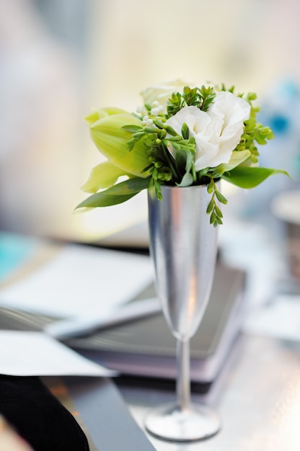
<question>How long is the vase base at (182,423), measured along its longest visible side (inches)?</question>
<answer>2.5 inches</answer>
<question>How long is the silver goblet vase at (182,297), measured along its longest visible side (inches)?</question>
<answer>8.3 inches</answer>
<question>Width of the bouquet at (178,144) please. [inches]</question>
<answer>5.7 inches</answer>
